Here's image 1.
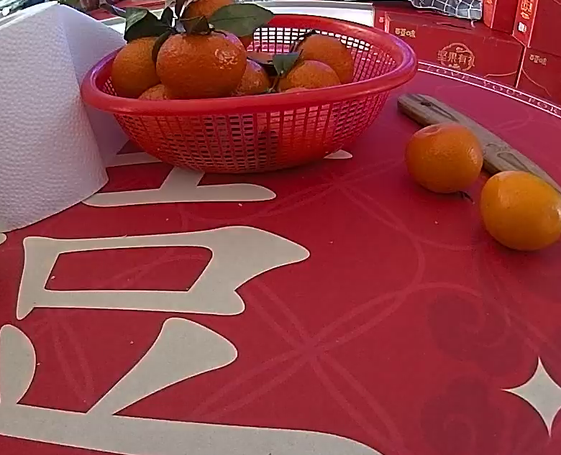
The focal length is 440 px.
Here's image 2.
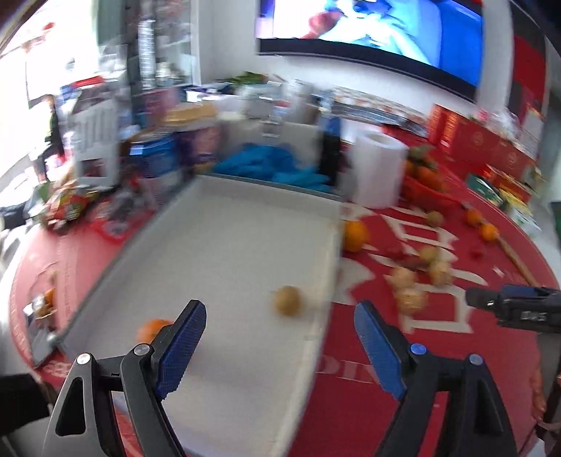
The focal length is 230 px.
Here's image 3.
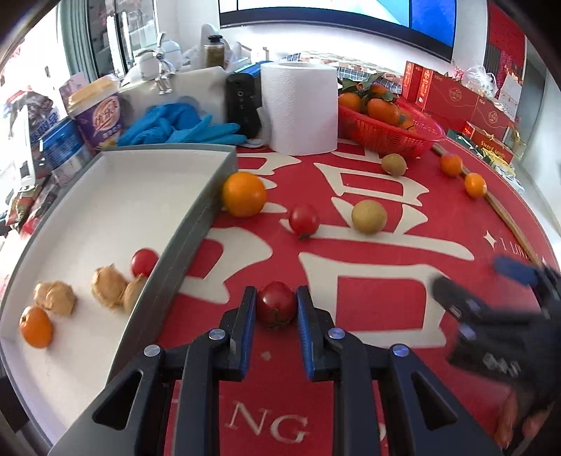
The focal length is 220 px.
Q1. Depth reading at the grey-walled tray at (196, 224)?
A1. 5.3 inches

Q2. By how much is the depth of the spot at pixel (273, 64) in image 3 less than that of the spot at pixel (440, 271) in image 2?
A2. 1.6 inches

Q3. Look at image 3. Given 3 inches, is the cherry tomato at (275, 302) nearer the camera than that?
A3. no

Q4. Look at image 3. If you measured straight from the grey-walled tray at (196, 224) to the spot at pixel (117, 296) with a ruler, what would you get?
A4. 2.9 inches

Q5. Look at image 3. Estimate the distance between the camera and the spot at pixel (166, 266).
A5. 4.3 inches

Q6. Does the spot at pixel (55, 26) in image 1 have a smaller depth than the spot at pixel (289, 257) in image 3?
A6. no

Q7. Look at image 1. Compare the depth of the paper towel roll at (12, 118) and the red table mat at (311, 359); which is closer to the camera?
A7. the red table mat

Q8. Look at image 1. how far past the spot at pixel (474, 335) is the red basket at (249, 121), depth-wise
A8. 1.4 inches

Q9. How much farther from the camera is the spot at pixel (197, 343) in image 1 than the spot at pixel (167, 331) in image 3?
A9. 0.9 inches

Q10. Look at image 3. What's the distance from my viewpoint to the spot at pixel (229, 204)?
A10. 5.9 inches

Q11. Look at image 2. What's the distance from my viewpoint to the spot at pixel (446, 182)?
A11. 14.4 inches

